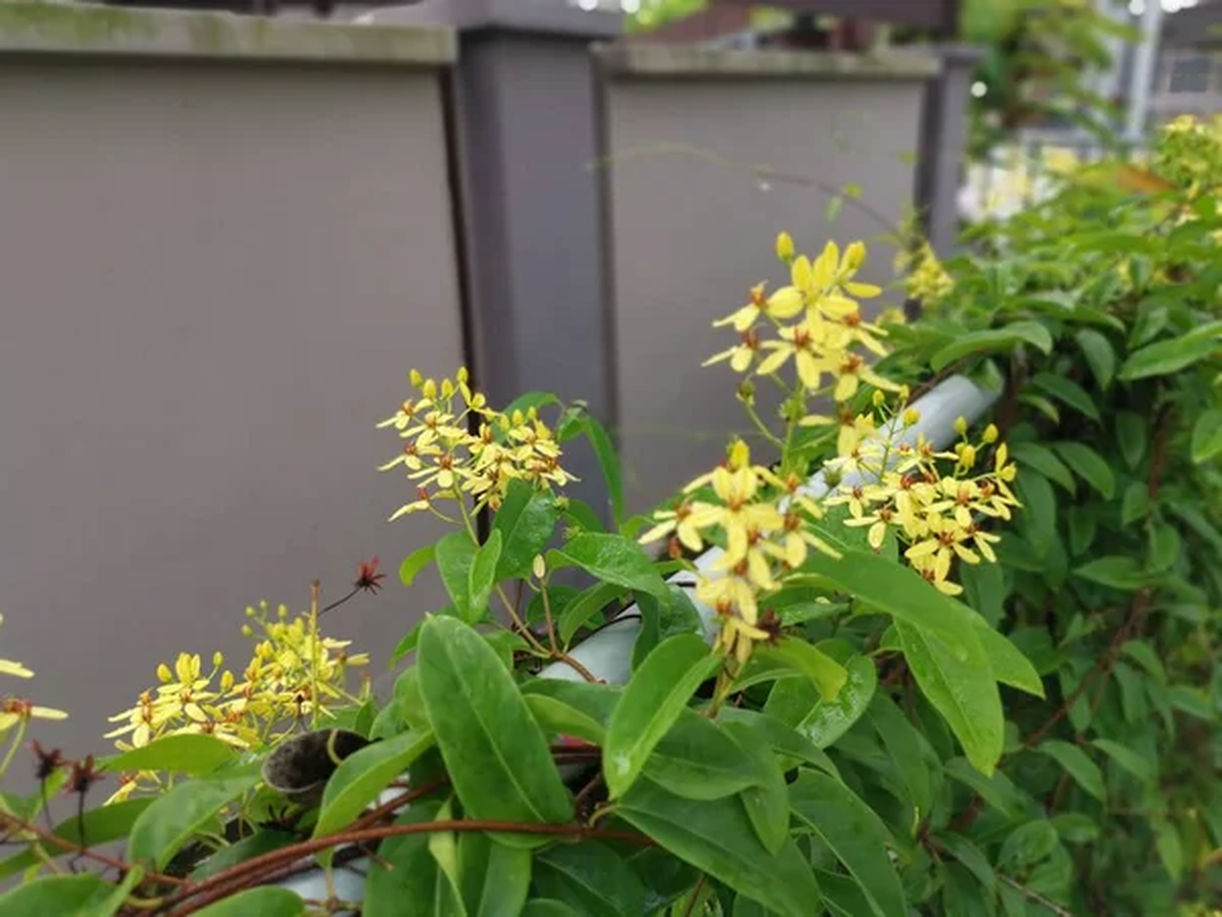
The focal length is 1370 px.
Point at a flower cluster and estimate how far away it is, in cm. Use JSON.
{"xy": [245, 695], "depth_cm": 70.5}
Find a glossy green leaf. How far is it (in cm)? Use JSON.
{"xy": [487, 730], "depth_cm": 57.2}
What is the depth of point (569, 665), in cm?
65.7
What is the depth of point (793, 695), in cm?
67.8
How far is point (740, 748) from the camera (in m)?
0.58
